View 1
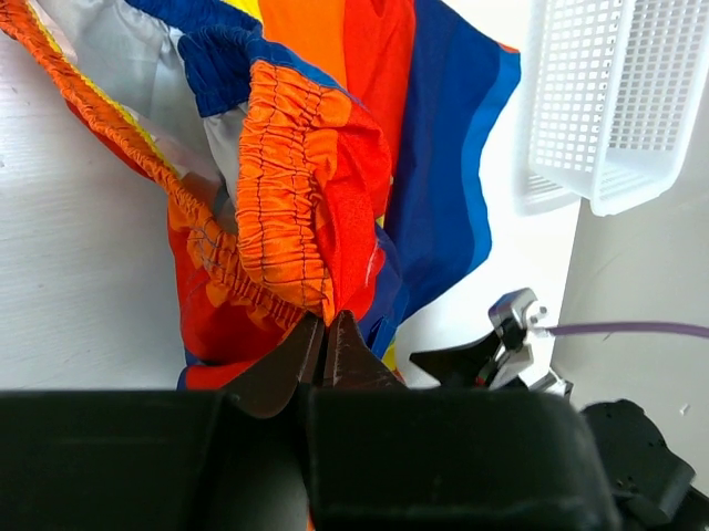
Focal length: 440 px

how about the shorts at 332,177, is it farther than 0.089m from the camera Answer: Yes
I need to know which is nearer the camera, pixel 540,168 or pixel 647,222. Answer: pixel 540,168
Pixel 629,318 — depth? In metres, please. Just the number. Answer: 0.704
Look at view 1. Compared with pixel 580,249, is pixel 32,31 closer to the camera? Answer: Yes
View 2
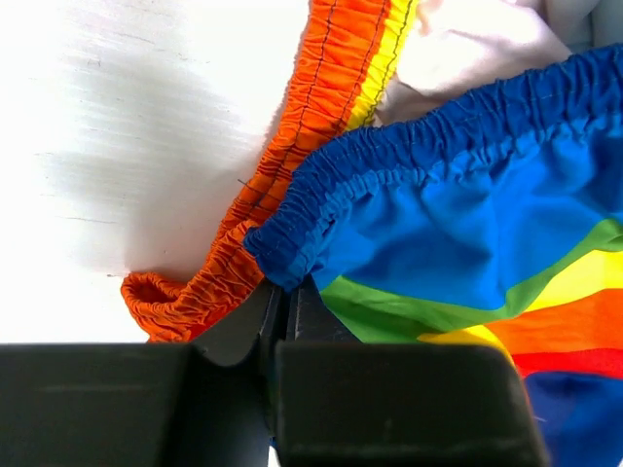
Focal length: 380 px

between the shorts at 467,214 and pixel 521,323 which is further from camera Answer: pixel 521,323
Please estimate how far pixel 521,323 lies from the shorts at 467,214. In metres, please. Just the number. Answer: 0.128
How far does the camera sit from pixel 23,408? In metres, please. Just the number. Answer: 0.031
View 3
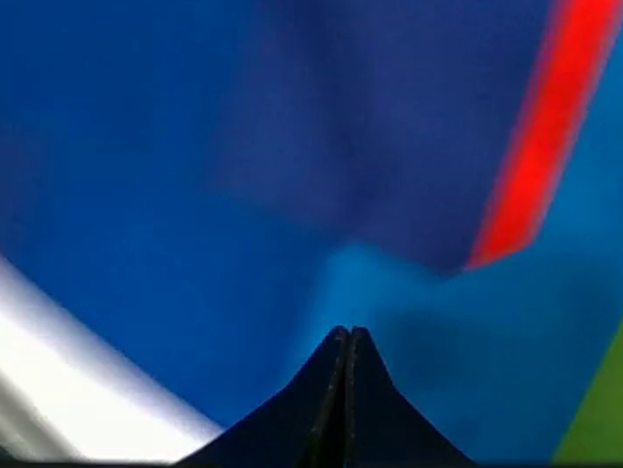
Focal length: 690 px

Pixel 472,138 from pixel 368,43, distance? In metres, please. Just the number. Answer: 0.027
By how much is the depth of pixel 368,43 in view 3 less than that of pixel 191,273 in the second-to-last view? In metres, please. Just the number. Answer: 0.033
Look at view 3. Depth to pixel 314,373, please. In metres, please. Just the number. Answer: 0.111
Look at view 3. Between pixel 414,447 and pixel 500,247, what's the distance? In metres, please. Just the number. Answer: 0.065
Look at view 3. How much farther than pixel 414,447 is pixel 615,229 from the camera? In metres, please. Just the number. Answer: 0.042
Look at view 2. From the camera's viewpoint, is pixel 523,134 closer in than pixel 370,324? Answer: Yes
